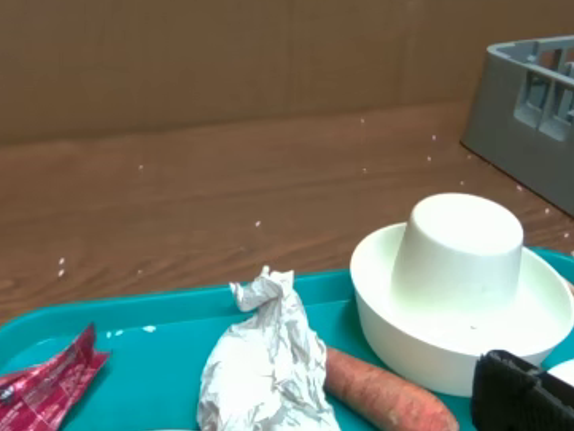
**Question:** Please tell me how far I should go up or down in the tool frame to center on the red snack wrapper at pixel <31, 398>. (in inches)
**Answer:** Move the gripper 5.6 inches down.

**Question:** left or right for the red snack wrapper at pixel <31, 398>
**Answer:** Should be left.

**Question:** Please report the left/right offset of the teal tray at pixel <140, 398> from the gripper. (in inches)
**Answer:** That's 1.9 inches to the left.

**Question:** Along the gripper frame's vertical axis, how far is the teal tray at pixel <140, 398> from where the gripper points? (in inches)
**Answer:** Move the gripper 6.3 inches down.

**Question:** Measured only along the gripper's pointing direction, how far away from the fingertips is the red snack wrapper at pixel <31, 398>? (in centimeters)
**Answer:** Roughly 11.9 centimeters.

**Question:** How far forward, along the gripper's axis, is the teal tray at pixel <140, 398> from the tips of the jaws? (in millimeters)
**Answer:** 136 millimeters along the approach axis.

